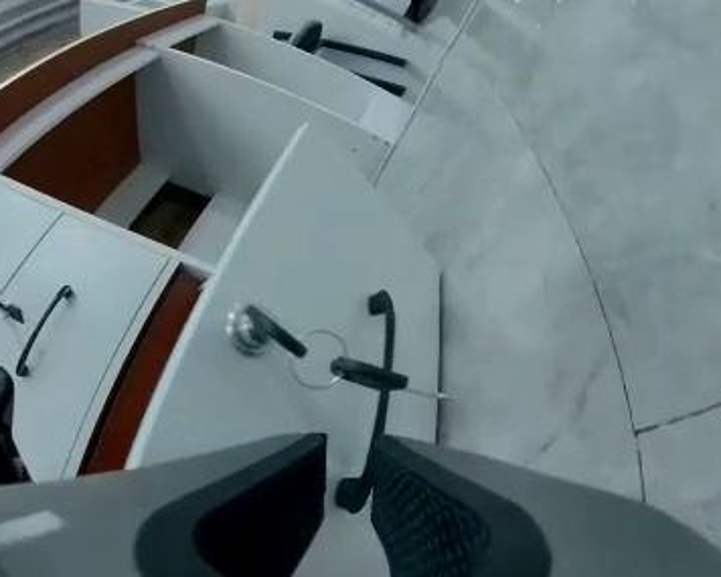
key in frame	Y
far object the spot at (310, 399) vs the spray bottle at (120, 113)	Spray bottle not found
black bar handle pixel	(377, 379)
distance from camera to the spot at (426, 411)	20 centimetres
